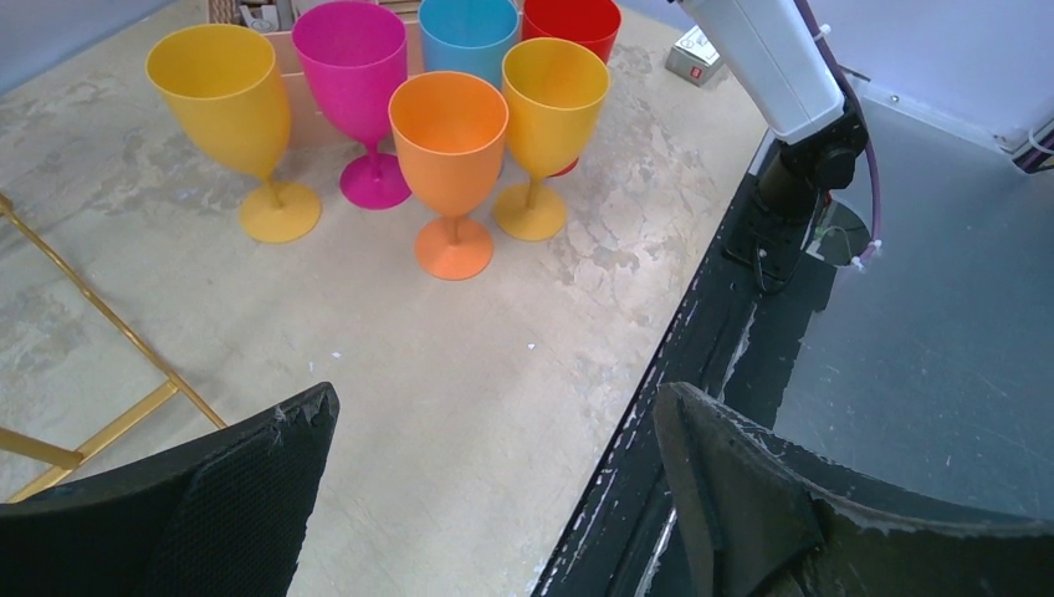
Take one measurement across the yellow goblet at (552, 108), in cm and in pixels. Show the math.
Real span ≈ 18.2 cm
Opposite edges: (545, 237), (557, 39)
Span in the image = √((557 − 545)² + (237 − 39)²) = 198 px
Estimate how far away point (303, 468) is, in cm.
12.5
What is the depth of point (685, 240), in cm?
54.9
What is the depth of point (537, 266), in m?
0.514
